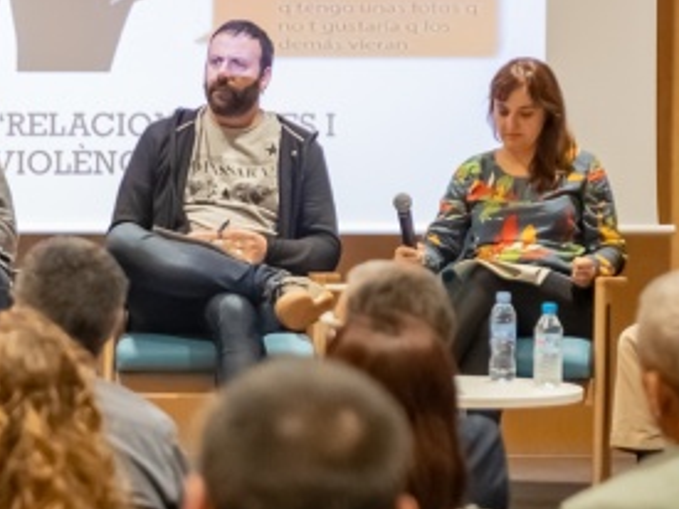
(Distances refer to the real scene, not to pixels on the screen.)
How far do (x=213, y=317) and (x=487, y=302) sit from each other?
0.71 meters

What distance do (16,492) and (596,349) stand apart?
324 centimetres

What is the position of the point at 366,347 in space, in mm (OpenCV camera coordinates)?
(33, 116, 2800)

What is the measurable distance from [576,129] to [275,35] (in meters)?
0.91

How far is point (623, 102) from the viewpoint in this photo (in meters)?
6.53

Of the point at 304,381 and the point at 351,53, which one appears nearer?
the point at 304,381

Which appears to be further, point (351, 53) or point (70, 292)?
point (351, 53)

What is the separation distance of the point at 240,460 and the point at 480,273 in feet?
13.7

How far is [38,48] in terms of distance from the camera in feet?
20.7

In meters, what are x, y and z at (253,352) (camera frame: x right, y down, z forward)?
(-0.22, 0.24, 5.54)

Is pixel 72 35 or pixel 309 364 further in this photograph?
pixel 72 35

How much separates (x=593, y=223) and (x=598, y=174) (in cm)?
14

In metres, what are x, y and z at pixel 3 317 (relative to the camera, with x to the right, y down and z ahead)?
(-0.44, 0.08, 2.88)

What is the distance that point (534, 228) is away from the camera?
5.80m

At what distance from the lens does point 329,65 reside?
6431mm

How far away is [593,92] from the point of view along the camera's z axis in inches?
257

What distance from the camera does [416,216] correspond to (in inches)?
253

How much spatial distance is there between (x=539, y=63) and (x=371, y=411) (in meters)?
4.42

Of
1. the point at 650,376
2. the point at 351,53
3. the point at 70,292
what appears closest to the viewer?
the point at 650,376

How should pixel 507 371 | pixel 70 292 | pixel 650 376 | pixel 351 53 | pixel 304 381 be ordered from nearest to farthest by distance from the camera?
pixel 304 381 → pixel 650 376 → pixel 70 292 → pixel 507 371 → pixel 351 53

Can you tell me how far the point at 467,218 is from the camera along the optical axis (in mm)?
5911

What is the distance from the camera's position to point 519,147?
5.92 m

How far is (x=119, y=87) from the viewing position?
250 inches
